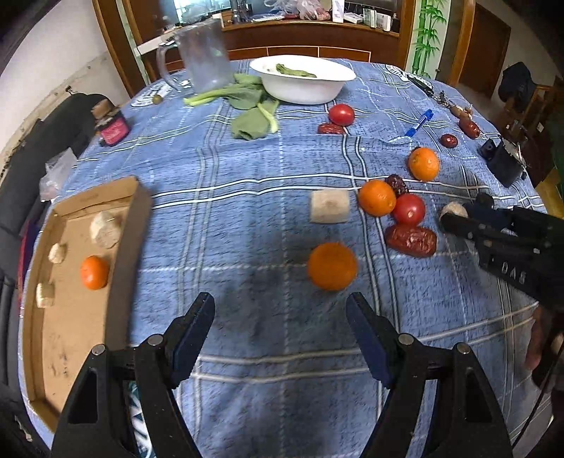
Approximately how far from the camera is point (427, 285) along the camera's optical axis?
0.473ft

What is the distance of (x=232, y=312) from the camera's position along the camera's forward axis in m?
0.147

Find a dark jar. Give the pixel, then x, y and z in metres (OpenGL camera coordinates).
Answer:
(111, 127), at (-0.300, 0.193, -0.256)

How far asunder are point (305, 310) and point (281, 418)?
82 millimetres

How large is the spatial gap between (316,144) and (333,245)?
0.129 meters

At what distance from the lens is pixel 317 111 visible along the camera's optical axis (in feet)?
0.844

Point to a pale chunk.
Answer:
(329, 206)

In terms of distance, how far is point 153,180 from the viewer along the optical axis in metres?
0.217

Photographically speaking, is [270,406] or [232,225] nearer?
[270,406]

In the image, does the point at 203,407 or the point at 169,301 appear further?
the point at 169,301

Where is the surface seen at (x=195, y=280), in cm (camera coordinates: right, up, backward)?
(-6.7, -3.5, -15.9)

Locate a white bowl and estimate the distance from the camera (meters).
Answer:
(302, 79), 0.211 meters

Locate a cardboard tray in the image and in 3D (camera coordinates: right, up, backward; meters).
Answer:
(119, 246), at (-0.132, -0.008, -0.142)

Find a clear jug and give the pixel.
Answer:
[200,59]

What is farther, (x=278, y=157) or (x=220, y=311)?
(x=278, y=157)

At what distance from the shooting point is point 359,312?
0.093 metres

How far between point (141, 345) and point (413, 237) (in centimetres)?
18.1

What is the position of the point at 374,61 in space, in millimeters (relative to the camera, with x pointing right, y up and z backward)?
(365, 686, -576)

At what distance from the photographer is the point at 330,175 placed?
0.199 meters

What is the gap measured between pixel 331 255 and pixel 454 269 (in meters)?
0.124

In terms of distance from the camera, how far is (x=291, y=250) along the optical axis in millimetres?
166

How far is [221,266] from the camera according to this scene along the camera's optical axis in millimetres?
164
